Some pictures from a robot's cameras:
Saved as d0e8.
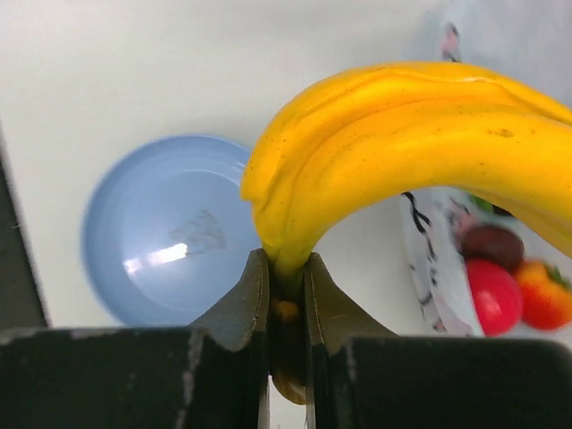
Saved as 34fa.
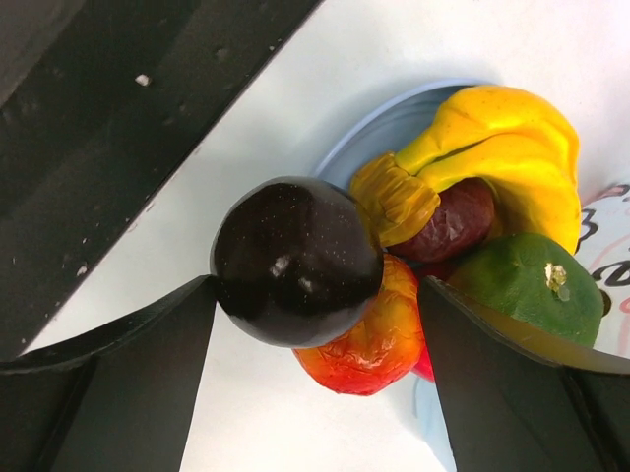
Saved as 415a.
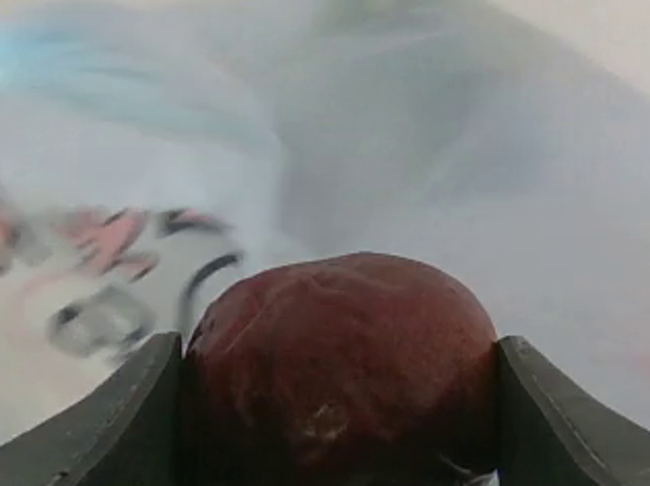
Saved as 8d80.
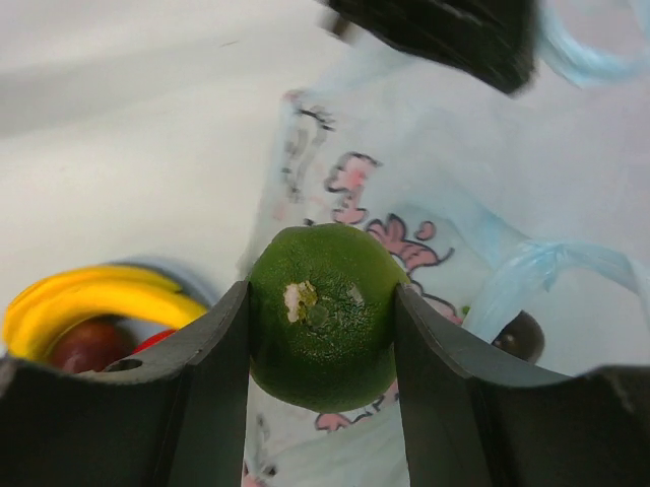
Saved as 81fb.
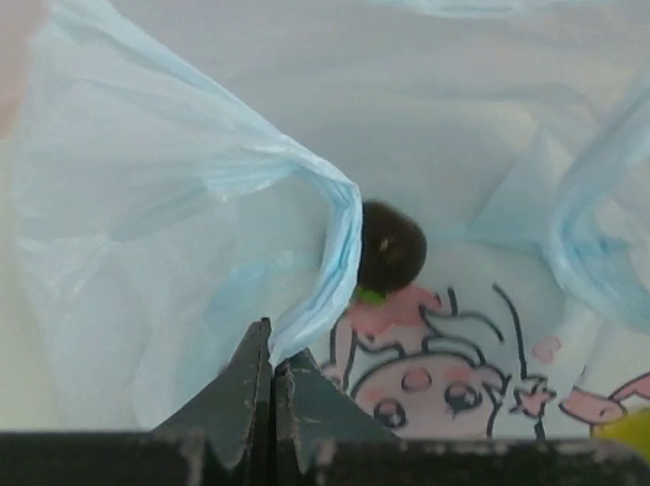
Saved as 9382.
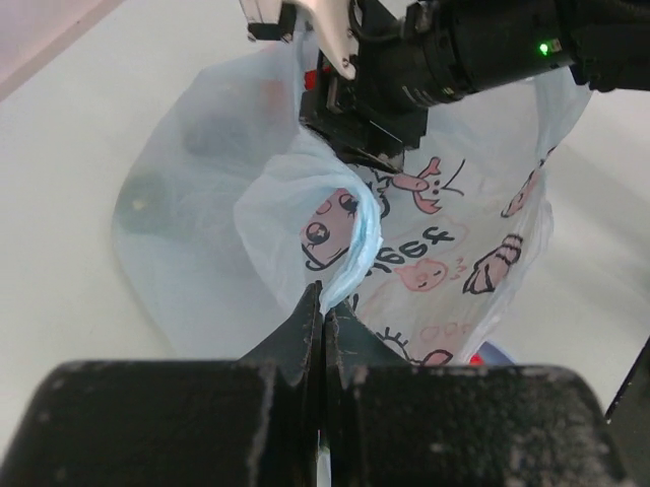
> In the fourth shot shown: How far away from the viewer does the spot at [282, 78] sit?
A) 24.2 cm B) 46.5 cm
B) 46.5 cm
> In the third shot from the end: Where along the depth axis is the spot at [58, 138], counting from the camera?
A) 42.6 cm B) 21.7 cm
A) 42.6 cm
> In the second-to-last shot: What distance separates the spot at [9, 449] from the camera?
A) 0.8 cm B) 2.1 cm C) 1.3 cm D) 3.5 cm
D) 3.5 cm
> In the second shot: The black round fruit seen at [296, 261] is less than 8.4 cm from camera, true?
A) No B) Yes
A) No
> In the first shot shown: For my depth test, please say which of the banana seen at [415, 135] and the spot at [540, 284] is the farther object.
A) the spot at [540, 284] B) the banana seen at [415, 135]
A) the spot at [540, 284]
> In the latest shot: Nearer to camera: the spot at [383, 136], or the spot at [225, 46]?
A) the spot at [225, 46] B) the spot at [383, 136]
B) the spot at [383, 136]
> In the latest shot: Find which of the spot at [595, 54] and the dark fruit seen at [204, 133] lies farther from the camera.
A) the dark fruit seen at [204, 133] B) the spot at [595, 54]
A) the dark fruit seen at [204, 133]
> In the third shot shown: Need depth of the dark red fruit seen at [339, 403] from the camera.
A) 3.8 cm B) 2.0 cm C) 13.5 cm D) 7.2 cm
C) 13.5 cm
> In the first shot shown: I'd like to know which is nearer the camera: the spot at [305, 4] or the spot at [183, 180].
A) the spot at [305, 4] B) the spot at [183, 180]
B) the spot at [183, 180]
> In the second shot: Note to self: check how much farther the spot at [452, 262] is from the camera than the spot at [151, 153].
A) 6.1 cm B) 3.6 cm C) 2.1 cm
B) 3.6 cm
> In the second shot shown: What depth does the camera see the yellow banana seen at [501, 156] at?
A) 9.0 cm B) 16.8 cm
B) 16.8 cm
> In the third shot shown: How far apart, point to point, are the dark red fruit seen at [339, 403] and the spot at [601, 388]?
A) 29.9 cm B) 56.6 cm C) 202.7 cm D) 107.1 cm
A) 29.9 cm
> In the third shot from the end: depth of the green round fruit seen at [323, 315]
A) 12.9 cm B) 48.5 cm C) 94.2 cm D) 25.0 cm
A) 12.9 cm
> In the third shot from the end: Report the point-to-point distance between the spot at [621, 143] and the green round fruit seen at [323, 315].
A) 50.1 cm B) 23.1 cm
A) 50.1 cm
